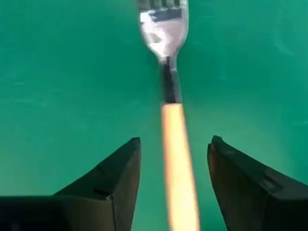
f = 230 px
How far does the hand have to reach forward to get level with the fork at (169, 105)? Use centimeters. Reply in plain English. To be level with the fork at (169, 105), the gripper must still advance 3.9cm.
